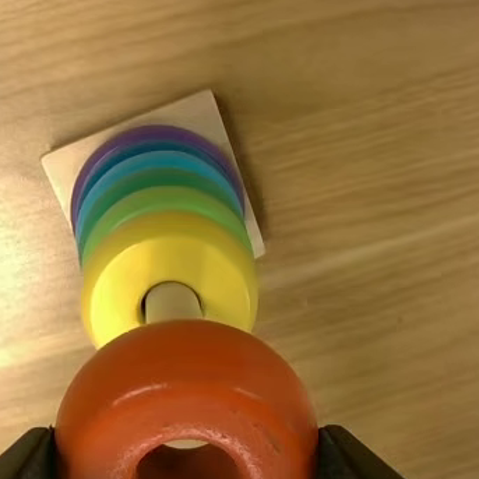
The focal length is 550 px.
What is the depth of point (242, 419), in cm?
7.9
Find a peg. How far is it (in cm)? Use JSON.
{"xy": [171, 302], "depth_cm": 14.5}
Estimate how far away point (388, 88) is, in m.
0.267
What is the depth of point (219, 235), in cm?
15.9
